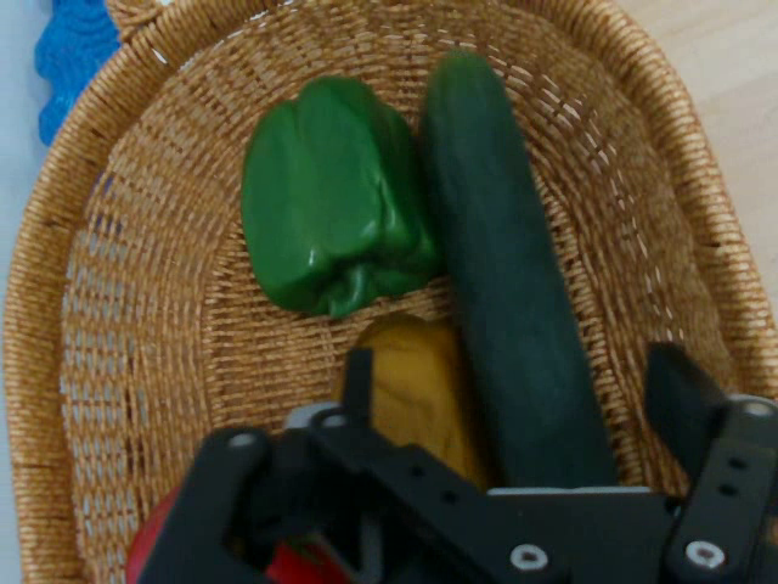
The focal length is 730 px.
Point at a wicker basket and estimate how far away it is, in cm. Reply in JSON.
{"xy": [123, 305], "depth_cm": 32.2}
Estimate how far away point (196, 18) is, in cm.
29.3
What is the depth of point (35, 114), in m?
0.511
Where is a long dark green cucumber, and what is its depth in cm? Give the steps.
Position in the image: (511, 280)
Endpoints: (453, 291), (558, 262)
Span in pixels = sqrt((558 - 453)**2 + (291 - 262)**2) = 109 px
True span ~ 3.5 cm
Distance from the camera = focal length * true span / span in pixels = 730 * 3.5 / 109 = 23.4 cm
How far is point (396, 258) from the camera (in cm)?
27.3
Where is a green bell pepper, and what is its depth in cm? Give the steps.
Position in the image: (331, 224)
Endpoints: (302, 88), (359, 307)
Span in pixels = sqrt((359 - 302)**2 + (307 - 88)**2) = 226 px
True span ~ 9.0 cm
Distance from the camera = focal length * true span / span in pixels = 730 * 9.0 / 226 = 29.1 cm
